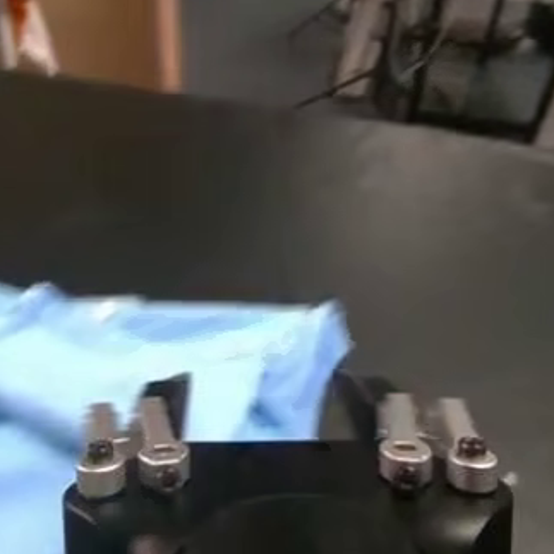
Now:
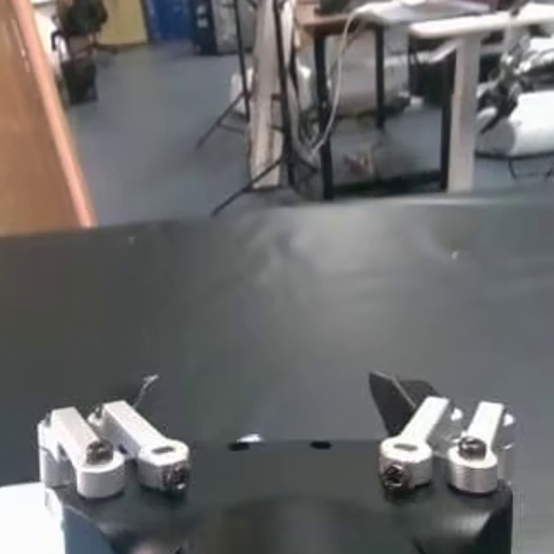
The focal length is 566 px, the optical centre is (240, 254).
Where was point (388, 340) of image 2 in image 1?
[462, 262]
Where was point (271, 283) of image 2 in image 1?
[369, 189]
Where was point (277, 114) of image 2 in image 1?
[382, 22]
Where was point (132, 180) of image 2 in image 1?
[217, 56]
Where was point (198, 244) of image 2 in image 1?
[307, 137]
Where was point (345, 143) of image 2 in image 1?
[440, 70]
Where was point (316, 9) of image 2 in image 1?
out of view
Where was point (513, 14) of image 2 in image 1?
out of view
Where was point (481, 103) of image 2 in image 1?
out of view
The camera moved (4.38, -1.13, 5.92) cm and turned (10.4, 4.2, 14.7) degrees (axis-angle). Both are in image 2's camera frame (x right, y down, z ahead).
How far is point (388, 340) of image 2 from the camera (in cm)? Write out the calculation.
In image 1: (462, 262)
Lens distortion: small
Without the rotation = (462, 262) rotated by (-10.4, -4.2, -14.7) degrees = (426, 312)
Shift in x = 426 - 388 = 38 px
Pixels from centre = 426 - 240 = 186 px
Depth = (focal length * move right - pixels from centre * move ahead) / shift = (566 * 4.38 - 186 * 5.92) / 38 = (2479.08 - 1101.12) / 38 = 1377.96 / 38 = 36.3 cm
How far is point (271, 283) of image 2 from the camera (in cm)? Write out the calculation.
In image 1: (369, 189)
Lens distortion: small
Without the rotation = (369, 189) rotated by (-10.4, -4.2, -14.7) degrees = (318, 266)
Shift in x = 318 - 271 = 47 px
Pixels from centre = 318 - 240 = 78 px
Depth = (focal length * move right - pixels from centre * move ahead) / shift = (566 * 4.38 - 78 * 5.92) / 47 = (2479.08 - 461.76) / 47 = 2017.32 / 47 = 42.9 cm
